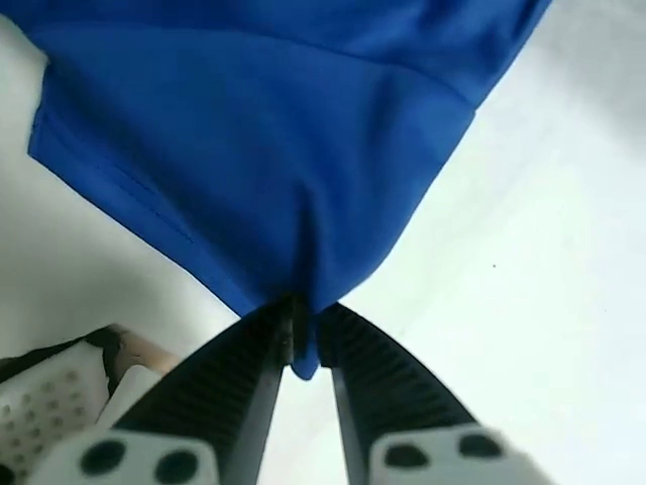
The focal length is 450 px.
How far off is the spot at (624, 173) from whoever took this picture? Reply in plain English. Roughly 17.2 cm.
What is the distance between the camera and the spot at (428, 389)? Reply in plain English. Roughly 9.3 cm.
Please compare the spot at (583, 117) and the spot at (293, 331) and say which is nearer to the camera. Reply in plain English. Pretty sure it's the spot at (293, 331).
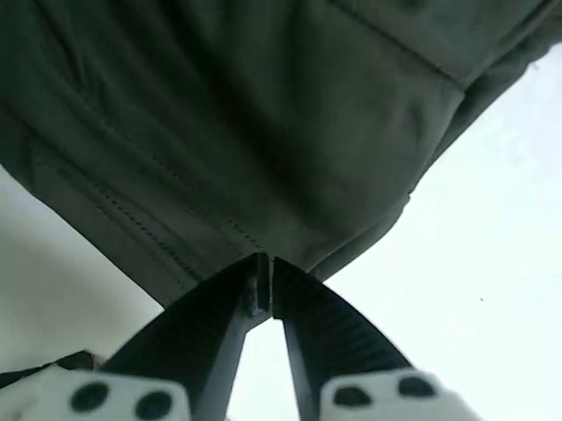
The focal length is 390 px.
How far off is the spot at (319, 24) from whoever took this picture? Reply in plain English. Roughly 10.2 cm.
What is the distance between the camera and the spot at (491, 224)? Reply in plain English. Roughly 14.3 cm.
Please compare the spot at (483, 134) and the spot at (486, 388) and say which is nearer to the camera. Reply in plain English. Pretty sure it's the spot at (483, 134).
